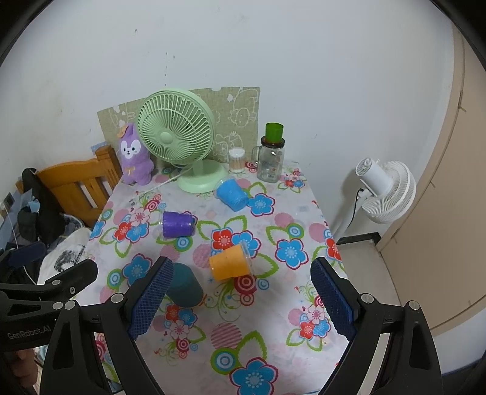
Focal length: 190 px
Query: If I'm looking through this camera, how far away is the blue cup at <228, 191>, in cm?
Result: 49.4 cm
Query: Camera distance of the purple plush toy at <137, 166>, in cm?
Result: 55.8 cm
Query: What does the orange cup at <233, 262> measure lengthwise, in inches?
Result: 3.2 in
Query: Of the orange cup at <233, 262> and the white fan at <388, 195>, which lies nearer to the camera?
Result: the orange cup
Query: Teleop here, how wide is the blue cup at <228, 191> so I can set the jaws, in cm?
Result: 6.1 cm
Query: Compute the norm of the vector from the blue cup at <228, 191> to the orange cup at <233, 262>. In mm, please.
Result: 212 mm
